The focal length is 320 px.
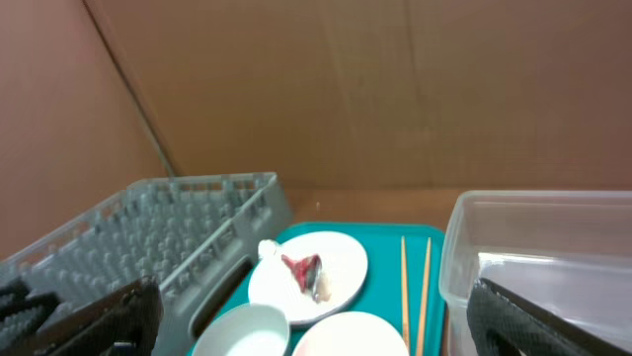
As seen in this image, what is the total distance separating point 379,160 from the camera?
2.184ft

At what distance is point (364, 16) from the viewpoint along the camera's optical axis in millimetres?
536

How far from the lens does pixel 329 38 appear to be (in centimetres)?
58.3

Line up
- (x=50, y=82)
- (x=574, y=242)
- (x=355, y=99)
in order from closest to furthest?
(x=574, y=242)
(x=355, y=99)
(x=50, y=82)

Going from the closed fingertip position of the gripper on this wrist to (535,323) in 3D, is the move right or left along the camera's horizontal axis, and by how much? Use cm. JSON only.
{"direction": "right", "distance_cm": 4.7}

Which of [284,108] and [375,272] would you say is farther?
[284,108]

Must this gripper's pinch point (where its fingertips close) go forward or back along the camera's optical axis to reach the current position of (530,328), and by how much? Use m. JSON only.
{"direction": "back", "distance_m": 0.026}

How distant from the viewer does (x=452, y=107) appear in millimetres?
547

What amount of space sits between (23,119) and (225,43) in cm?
50.9

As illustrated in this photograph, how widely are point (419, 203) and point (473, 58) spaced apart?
26.3cm

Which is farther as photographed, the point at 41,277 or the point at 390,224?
the point at 41,277

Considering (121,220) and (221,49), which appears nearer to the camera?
(221,49)

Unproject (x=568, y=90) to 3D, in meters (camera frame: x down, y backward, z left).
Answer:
(-0.125, -0.463, -0.372)

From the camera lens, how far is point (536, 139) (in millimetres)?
513

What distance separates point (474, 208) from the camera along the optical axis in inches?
15.97

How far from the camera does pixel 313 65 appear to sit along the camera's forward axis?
24.59 inches

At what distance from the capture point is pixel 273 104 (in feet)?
2.352

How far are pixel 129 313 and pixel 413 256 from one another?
17.83 inches

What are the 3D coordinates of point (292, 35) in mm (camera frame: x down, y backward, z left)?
(-269, -611, 39)

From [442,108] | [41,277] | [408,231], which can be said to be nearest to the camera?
[408,231]

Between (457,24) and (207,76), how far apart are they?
0.549 m

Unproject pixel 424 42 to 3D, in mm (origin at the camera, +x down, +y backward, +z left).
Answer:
(-218, -517, -180)

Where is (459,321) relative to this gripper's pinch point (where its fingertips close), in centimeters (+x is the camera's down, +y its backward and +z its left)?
(10.4, -20.8, -14.0)

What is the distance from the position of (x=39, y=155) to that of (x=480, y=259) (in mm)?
965

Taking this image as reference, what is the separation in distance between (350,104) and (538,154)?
0.335 meters

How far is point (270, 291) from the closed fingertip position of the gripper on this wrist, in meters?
0.423

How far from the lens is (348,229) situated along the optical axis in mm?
573
